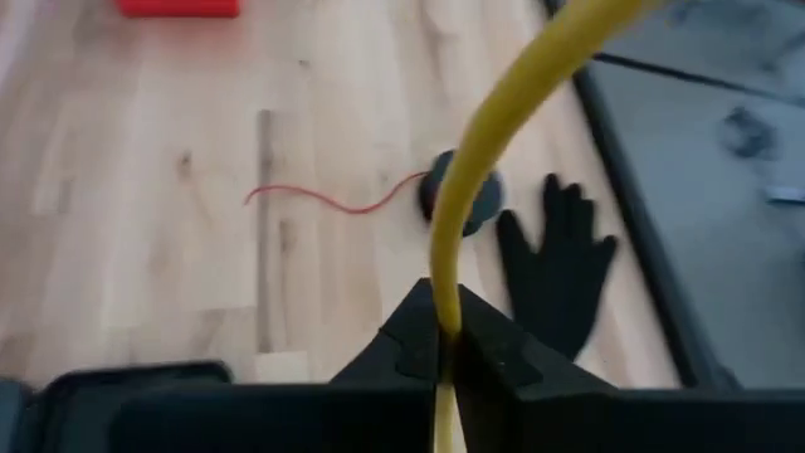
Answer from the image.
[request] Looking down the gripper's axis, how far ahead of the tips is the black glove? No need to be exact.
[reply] 0.22 metres
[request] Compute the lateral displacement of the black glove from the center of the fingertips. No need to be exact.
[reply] right by 0.12 metres
